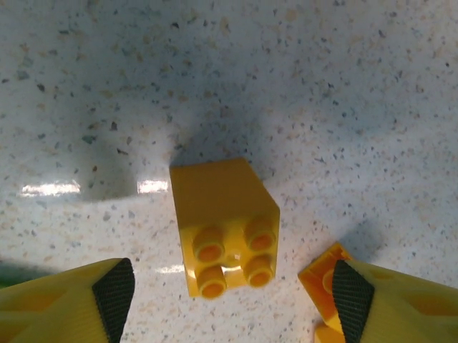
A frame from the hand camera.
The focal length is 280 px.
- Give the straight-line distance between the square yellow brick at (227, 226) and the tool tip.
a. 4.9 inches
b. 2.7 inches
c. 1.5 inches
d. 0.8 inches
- d
